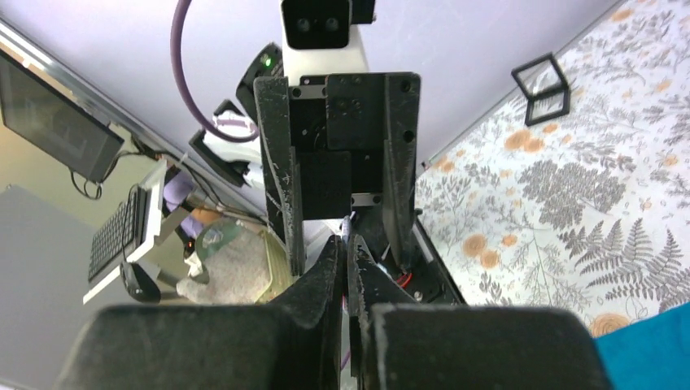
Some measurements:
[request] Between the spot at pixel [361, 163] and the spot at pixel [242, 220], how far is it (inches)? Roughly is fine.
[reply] 29 inches
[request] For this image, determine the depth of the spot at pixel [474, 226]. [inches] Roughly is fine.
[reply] 22 inches
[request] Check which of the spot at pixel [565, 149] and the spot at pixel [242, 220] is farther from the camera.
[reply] the spot at pixel [242, 220]
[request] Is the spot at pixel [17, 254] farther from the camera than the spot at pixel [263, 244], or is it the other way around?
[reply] the spot at pixel [17, 254]
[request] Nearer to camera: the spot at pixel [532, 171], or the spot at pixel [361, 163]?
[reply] the spot at pixel [361, 163]
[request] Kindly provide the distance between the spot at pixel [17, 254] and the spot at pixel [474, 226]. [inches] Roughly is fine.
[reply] 94 inches
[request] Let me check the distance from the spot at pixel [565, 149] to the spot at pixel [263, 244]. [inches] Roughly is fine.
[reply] 27 inches
